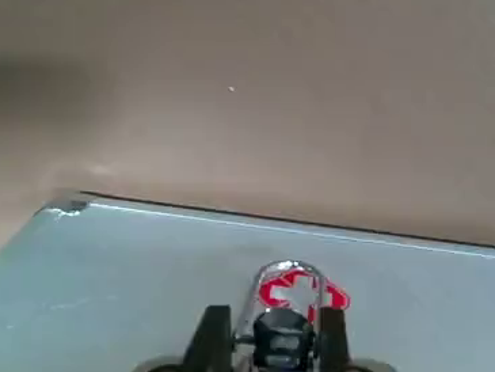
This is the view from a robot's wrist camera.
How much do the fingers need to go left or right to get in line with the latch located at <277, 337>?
0.1 cm right.
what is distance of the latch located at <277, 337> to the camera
About 14.3 cm.
